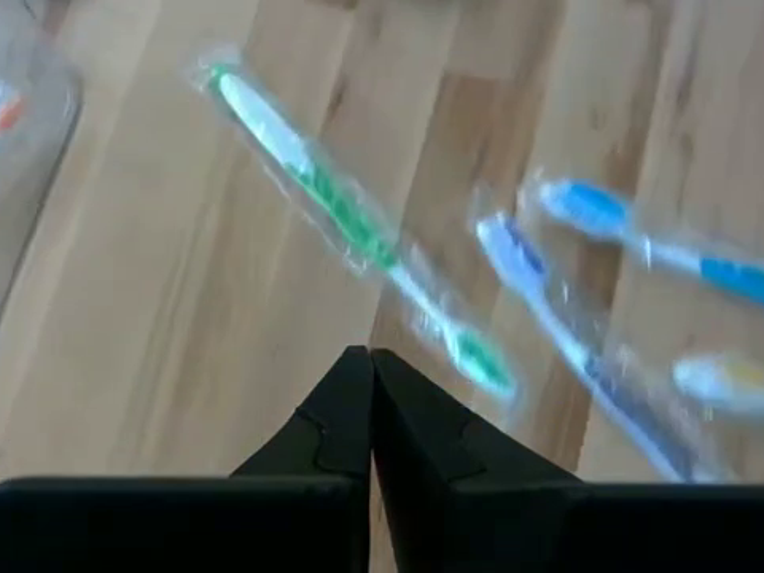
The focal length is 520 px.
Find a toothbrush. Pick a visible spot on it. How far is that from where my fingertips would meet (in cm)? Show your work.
Where the fingertips would meet: at (367, 380), depth ≈ 11.0 cm
Toothbrush: at (293, 152), depth ≈ 21.6 cm
Ahead = object depth - fingertip depth = 21.6 - 11.0 = 10.6 cm
Right of the fingertips ≈ -2.1 cm
Down from the fingertips ≈ -7.7 cm
Straight-line distance = √(ahead² + right² + down²) = √(10.6² + (-2.1)² + (-7.7)²) = 13.3 cm
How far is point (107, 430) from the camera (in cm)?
20.6
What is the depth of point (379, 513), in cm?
19.4
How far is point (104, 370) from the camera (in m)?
0.210
